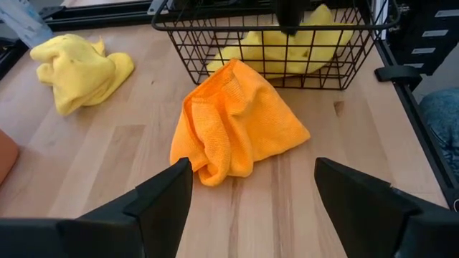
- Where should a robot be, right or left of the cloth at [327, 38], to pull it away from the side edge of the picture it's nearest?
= left
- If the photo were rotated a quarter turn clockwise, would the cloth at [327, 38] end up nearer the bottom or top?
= bottom
